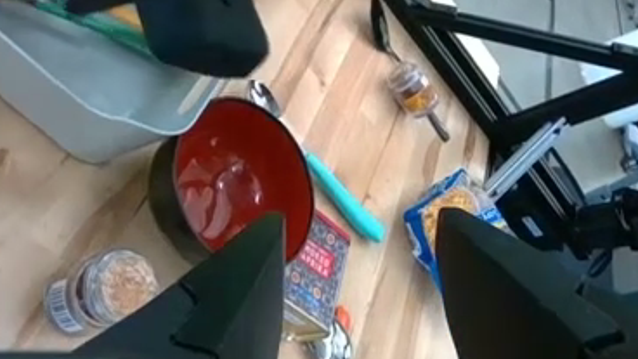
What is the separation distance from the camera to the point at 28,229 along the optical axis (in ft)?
1.020

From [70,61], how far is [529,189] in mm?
690

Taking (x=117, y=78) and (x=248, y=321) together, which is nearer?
(x=248, y=321)

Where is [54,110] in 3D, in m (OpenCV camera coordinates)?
(-0.146, -0.038, 0.306)

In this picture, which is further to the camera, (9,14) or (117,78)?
(117,78)

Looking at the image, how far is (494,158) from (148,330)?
781 mm

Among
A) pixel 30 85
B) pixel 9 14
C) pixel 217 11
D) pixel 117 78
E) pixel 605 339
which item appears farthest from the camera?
pixel 117 78

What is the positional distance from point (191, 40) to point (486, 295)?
18.2 cm

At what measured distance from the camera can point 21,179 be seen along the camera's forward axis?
1.034 ft

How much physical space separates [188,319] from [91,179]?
308 mm

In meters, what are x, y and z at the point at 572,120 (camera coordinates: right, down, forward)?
(0.335, -0.078, 0.739)

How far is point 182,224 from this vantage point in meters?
0.329

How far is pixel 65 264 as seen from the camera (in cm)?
32.1

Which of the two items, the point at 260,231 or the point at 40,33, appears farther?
the point at 40,33

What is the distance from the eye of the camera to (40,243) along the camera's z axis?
314mm

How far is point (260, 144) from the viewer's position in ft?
1.285

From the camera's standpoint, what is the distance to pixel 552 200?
0.864 m

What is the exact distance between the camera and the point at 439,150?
2.251 feet

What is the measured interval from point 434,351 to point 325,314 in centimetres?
20.8

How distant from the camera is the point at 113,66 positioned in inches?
14.73

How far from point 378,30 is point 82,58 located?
0.379m

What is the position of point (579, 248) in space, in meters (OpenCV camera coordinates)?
(0.414, 0.109, 0.906)

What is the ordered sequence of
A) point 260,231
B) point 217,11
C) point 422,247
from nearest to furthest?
point 260,231 < point 217,11 < point 422,247
